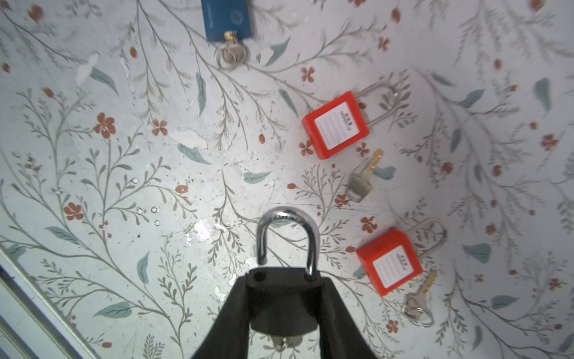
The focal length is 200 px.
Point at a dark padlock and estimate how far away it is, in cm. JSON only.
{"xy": [284, 290], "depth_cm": 8.2}
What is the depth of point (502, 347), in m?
0.22
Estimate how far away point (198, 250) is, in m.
0.19
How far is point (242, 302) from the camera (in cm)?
7.6
